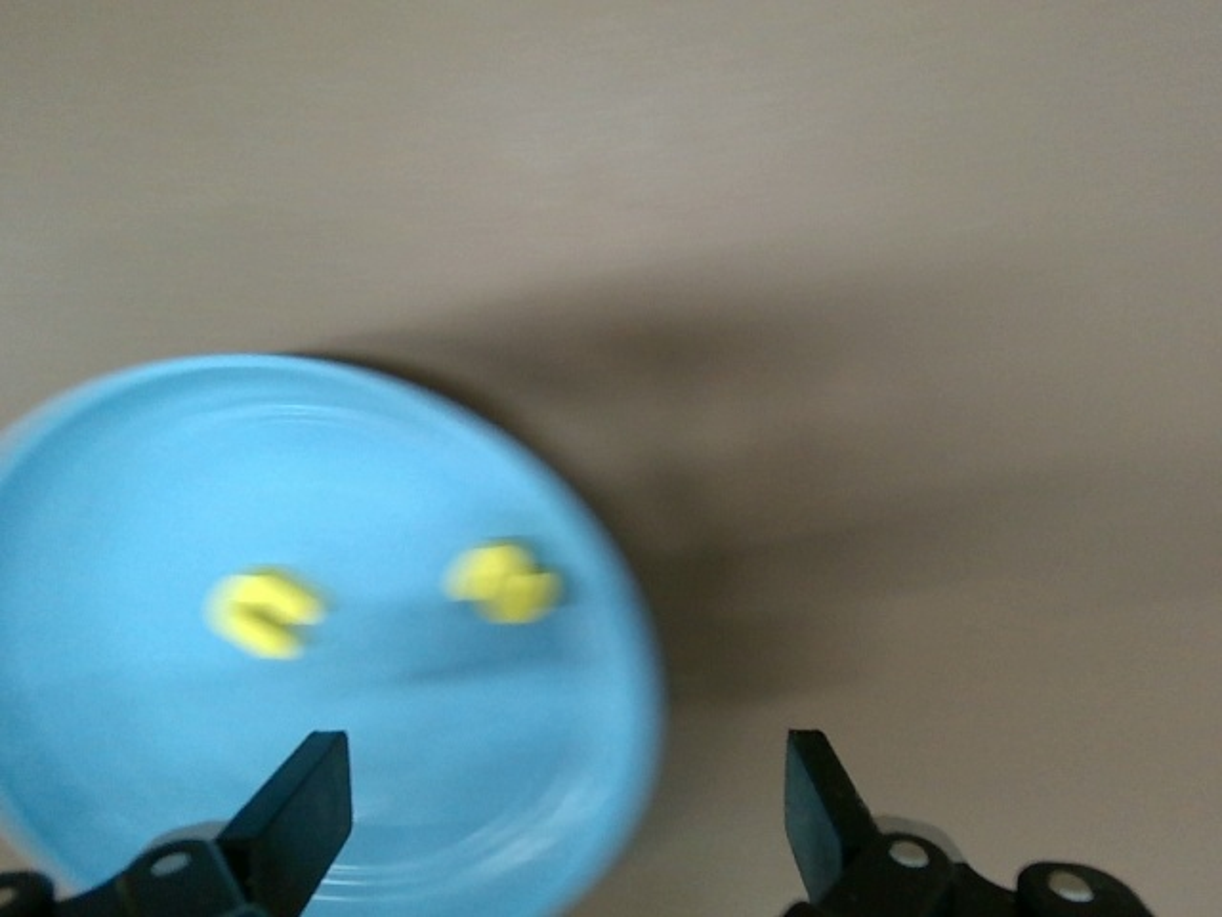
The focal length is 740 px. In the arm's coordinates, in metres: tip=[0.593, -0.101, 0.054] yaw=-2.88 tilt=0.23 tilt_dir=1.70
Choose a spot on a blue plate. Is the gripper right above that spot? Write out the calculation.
Blue plate: at (176, 476)
Where the gripper would land: (584, 639)
Gap right in the image ≈ -0.114 m
Gap up in the image ≈ 0.046 m
Image right, in the arm's axes = (cos(yaw), sin(yaw)) = (cos(-2.88), sin(-2.88)) = (-0.966, -0.259)
Image up, in the arm's axes = (-sin(yaw), cos(yaw)) = (0.259, -0.966)
Move = gap right * image right + gap up * image up = -0.114 * (-0.966, -0.259) + 0.046 * (0.259, -0.966) = (0.122, -0.015) m
New position = tip + move = (0.593, -0.101) + (0.122, -0.015) = (0.715, -0.116) m
Length of the move = sqrt(0.122^2 + (-0.015)^2) = 0.123 m
Lined up (within 0.02 m)? 0.123 >= 0.02, so no
